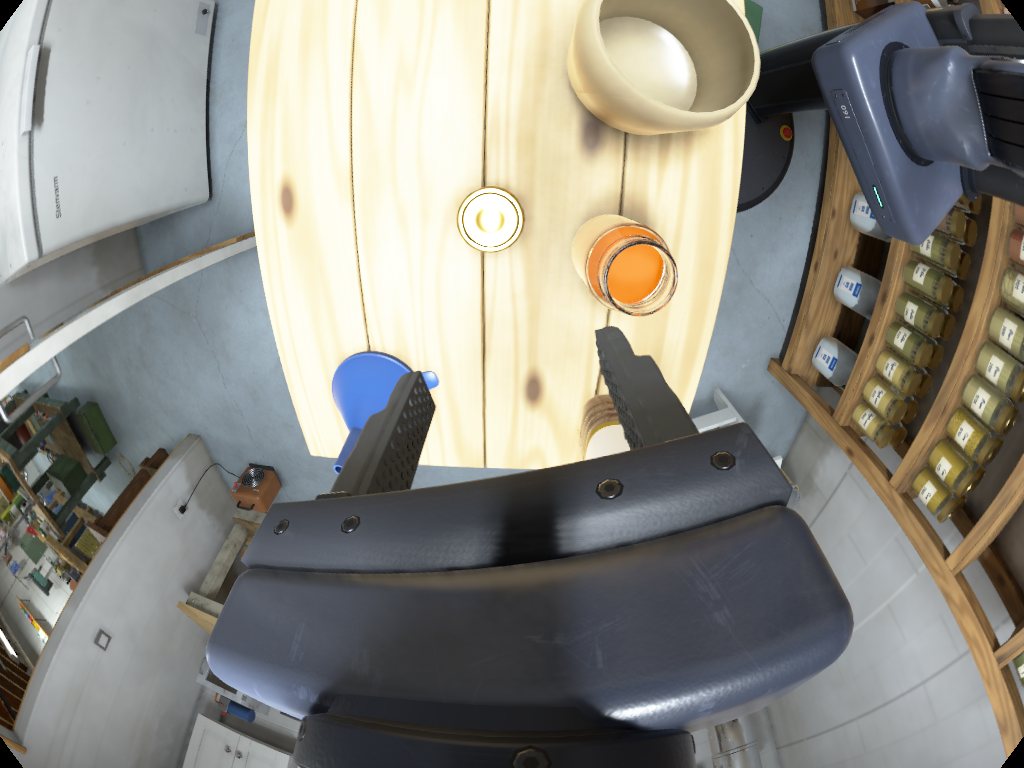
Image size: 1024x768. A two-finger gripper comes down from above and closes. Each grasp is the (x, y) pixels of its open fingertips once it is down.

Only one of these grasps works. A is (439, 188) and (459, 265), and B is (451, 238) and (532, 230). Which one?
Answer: B

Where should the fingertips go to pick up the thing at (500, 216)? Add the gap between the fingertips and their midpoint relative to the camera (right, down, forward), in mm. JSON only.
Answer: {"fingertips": [[453, 195], [527, 242]], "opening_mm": 80, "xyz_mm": [-19, -147, 312]}

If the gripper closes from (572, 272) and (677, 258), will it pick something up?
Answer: Yes

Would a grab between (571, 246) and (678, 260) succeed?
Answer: Yes

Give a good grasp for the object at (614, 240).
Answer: [[607, 315], [642, 216]]

